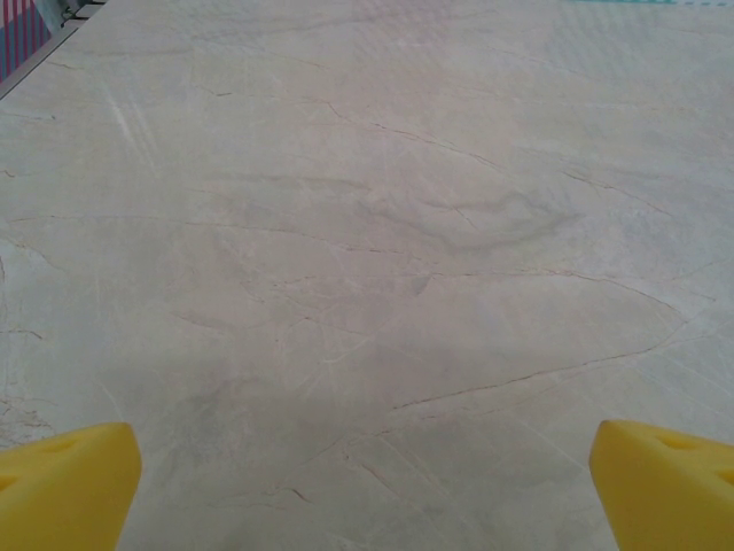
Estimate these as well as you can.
- In this image, is point column 485, row 304 over 0.3 meters away from the camera?
Options: No | Yes
- No
- Assess if point column 37, row 271 is at a larger distance from the camera than point column 159, row 29.
Options: Yes | No
- No
- How far back from the lens is point column 710, row 231?
Options: 0.198 meters | 0.130 meters
- 0.198 meters
- quick check: point column 653, row 484 or point column 77, row 180 closer to cam?
Options: point column 77, row 180 | point column 653, row 484
- point column 653, row 484
